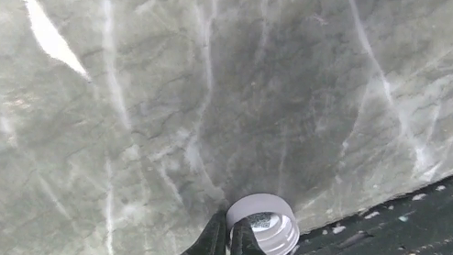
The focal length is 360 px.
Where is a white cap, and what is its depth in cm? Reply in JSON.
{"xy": [276, 230], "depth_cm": 14.9}
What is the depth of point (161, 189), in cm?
13.6
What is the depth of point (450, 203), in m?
0.166
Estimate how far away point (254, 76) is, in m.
0.115
